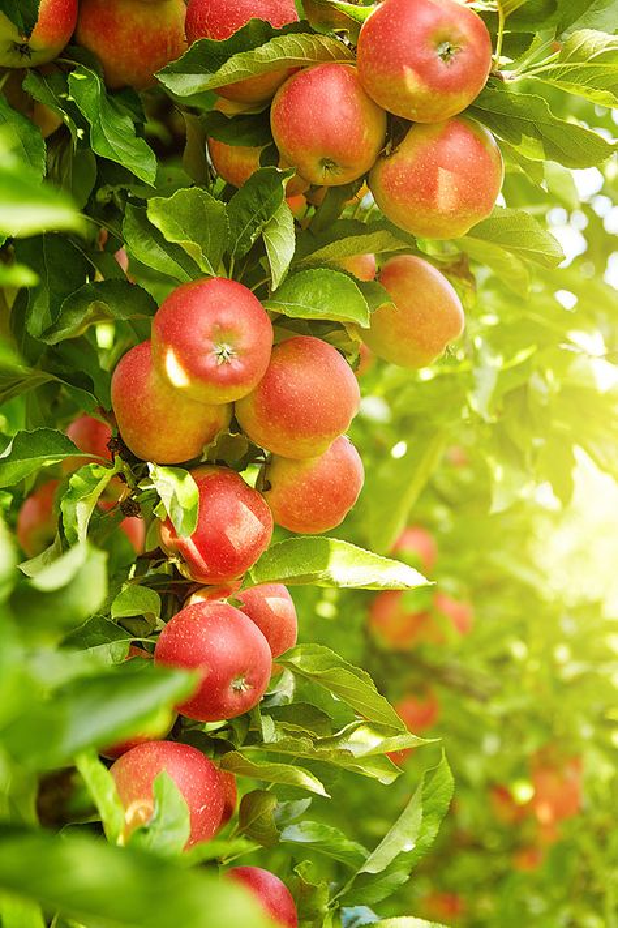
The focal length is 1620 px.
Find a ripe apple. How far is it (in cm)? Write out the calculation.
Position in the image: (440, 179)
Endpoints: (381, 209), (498, 148)
Size in the image = sqrt((498 - 381)^2 + (209 - 148)^2) = 132 px
Actual size ≈ 7.2 cm
Depth = focal length * actual size / size in the image = 1620 * 7.2 / 132 = 88.4 cm
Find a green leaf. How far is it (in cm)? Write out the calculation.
Position in the image: (249, 58)
Endpoints: (158, 76), (340, 42)
Size in the image = sqrt((340 - 158)^2 + (76 - 42)^2) = 185 px
Actual size ≈ 10.1 cm
Depth = focal length * actual size / size in the image = 1620 * 10.1 / 185 = 88.4 cm
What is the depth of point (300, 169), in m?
0.900
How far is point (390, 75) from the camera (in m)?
0.861
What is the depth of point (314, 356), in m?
0.878
